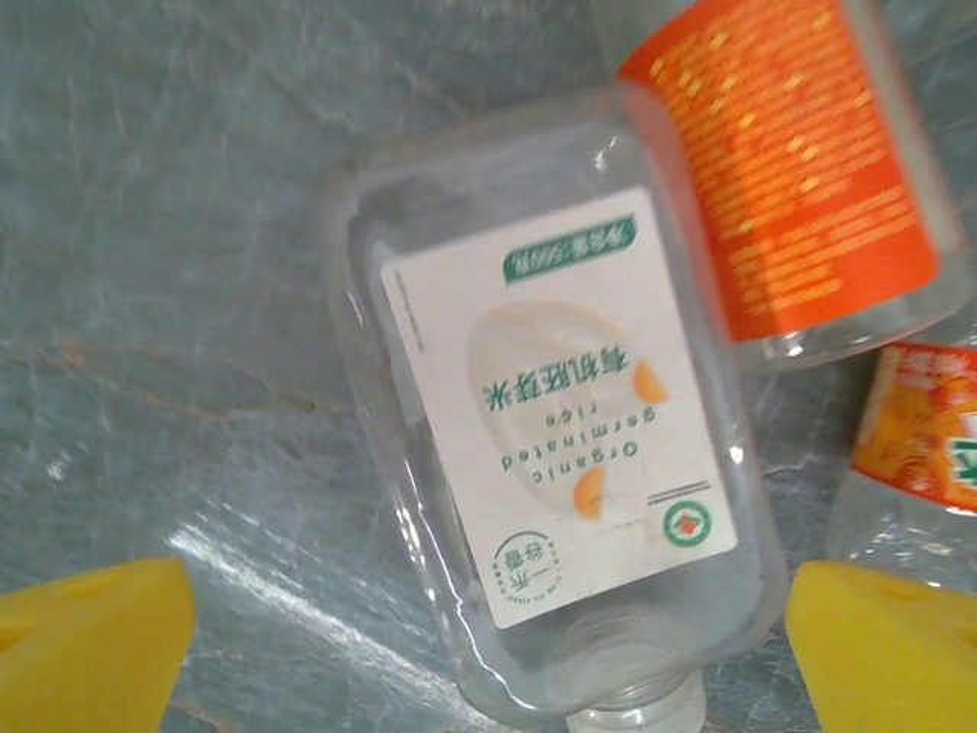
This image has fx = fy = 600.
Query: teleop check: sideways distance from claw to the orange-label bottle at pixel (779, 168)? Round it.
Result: 6cm right, more or less.
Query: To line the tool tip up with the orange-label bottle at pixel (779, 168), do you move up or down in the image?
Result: Up from the camera's view.
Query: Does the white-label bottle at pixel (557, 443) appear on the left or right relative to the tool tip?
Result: For the white-label bottle at pixel (557, 443), it's right.
